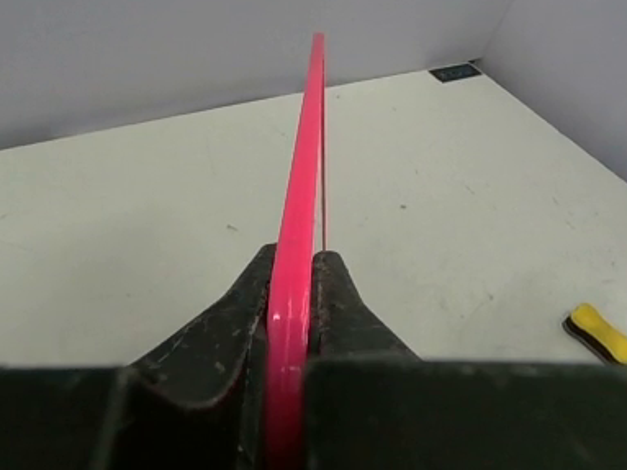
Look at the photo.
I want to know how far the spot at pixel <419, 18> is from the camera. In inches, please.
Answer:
~34.8 in
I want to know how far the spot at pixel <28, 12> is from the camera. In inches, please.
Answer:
~20.9 in
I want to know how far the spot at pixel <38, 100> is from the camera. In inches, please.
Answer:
~23.6 in
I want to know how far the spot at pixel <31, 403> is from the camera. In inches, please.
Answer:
~1.4 in
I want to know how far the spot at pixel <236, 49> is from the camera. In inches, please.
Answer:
~28.0 in
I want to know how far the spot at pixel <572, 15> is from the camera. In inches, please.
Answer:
~37.2 in
